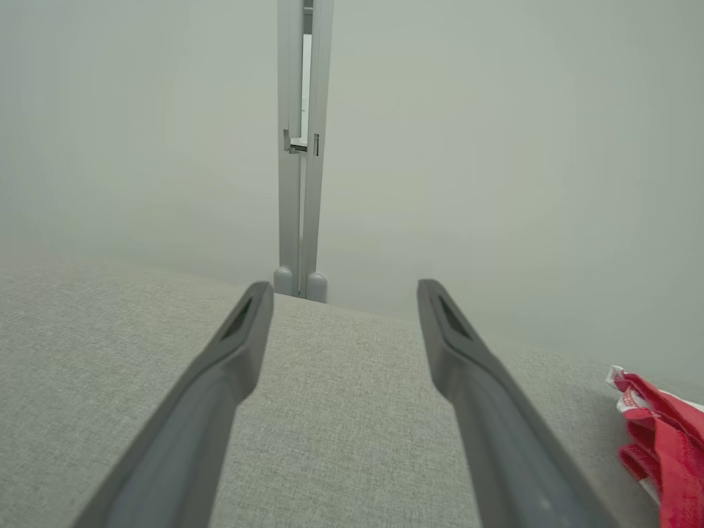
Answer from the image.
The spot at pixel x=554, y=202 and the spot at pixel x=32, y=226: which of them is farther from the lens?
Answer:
I think the spot at pixel x=32, y=226.
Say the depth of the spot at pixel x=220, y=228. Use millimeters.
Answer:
710 mm, roughly.
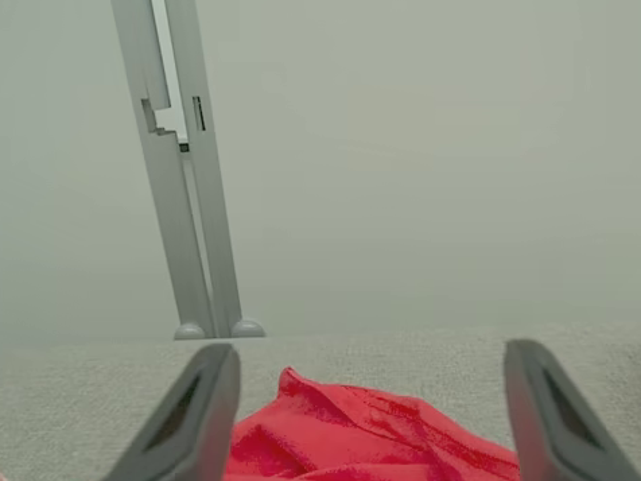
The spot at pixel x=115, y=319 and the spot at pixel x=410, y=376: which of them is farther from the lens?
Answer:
I think the spot at pixel x=115, y=319.
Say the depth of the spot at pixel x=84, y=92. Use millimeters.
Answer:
723 mm, roughly.
